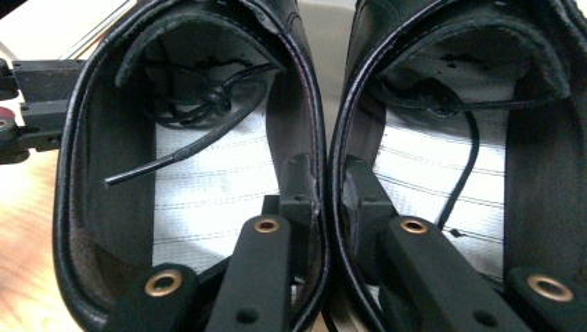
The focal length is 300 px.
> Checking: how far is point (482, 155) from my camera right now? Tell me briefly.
It's 7.4 inches away.
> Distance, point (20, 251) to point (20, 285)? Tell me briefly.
I'd say 1.1 inches.
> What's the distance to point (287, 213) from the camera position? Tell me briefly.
Its depth is about 3.1 inches.
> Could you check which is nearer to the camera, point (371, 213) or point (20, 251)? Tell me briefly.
Point (371, 213) is in front.
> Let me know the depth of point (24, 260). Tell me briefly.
I'd say 8.8 inches.
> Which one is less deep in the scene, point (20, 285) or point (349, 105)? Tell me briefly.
Point (349, 105), I think.
